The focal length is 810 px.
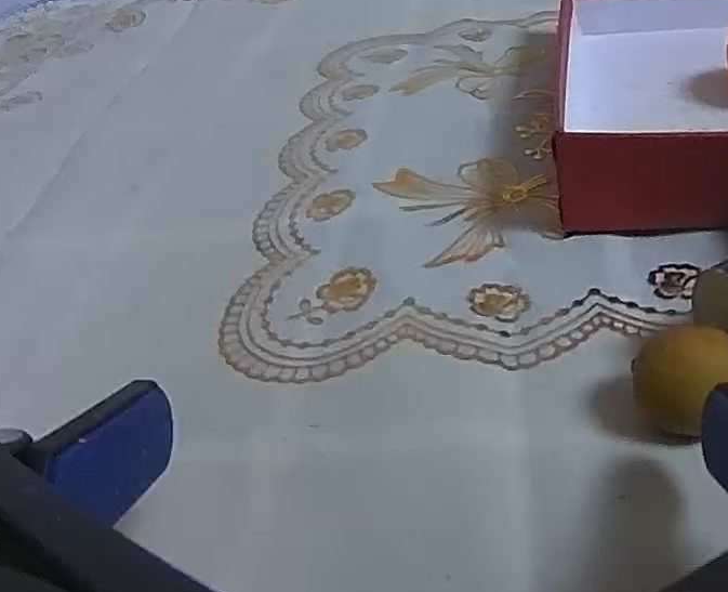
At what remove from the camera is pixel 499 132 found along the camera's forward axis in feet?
1.013

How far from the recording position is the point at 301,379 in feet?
0.706

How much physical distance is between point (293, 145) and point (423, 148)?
0.061 m

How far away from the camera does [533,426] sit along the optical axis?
0.605ft

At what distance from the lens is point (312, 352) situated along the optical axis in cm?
22.3

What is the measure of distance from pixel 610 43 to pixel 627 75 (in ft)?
0.131

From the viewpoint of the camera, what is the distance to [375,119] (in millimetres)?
340

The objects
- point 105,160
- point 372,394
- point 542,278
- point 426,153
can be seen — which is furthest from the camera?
point 105,160

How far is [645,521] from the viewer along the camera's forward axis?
156 mm

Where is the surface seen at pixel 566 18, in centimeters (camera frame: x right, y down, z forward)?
(8.5, -11.7, 32.1)

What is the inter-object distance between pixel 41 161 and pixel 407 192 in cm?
20.8

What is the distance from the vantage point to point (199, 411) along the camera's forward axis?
8.35 inches

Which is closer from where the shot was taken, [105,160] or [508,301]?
[508,301]

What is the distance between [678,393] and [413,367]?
7.2 cm

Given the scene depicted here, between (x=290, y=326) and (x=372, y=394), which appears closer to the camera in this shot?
(x=372, y=394)

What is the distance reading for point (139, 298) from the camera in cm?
26.3

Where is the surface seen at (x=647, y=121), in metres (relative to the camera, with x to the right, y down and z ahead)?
(0.109, -0.066, 0.292)

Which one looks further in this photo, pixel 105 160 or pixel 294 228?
pixel 105 160

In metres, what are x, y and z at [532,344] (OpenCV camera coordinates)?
(0.044, 0.013, 0.208)

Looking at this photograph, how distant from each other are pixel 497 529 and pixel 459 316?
7.3 cm

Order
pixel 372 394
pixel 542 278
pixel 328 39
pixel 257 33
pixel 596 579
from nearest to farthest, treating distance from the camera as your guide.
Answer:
pixel 596 579, pixel 372 394, pixel 542 278, pixel 328 39, pixel 257 33

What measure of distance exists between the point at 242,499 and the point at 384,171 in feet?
0.504

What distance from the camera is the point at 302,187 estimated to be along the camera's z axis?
303mm
